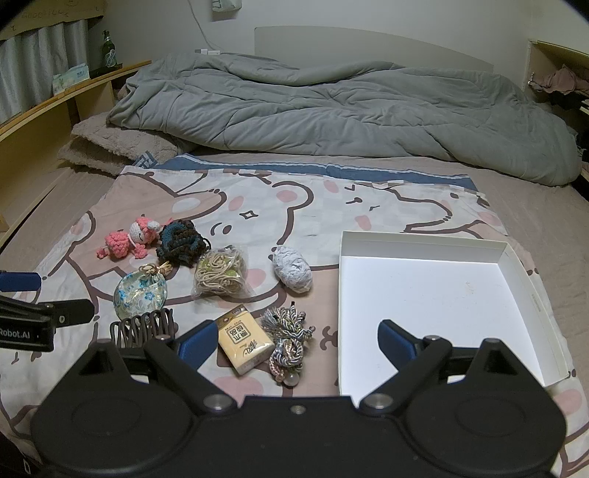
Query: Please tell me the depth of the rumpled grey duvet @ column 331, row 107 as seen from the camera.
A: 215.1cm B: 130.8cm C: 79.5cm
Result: C: 79.5cm
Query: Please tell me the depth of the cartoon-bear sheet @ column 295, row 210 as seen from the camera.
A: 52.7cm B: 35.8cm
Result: A: 52.7cm
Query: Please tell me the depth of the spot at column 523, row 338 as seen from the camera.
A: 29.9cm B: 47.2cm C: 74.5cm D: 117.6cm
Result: A: 29.9cm
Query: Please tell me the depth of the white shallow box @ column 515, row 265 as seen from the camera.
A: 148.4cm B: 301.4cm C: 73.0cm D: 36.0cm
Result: D: 36.0cm
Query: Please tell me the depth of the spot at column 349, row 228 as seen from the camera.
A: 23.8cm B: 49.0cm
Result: B: 49.0cm
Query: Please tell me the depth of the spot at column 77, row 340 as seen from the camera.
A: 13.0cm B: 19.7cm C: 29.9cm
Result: C: 29.9cm
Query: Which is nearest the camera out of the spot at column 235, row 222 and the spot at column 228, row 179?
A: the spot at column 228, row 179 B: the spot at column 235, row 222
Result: B: the spot at column 235, row 222
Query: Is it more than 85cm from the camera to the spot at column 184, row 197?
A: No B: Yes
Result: A: No
